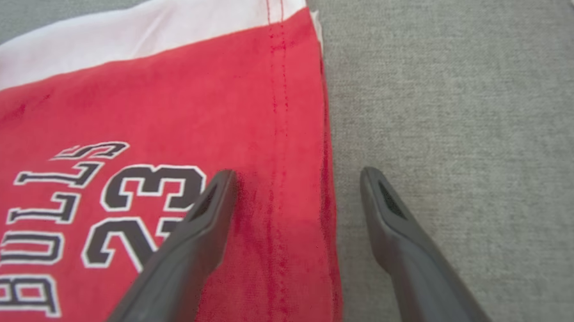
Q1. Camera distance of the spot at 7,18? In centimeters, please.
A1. 21.5 centimeters.

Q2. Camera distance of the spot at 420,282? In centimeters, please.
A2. 6.5 centimeters.

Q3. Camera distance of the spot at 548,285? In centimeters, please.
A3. 8.4 centimeters.

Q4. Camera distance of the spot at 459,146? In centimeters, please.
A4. 10.8 centimeters.

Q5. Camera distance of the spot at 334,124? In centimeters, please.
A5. 12.2 centimeters.

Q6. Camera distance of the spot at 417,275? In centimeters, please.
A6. 6.7 centimeters.

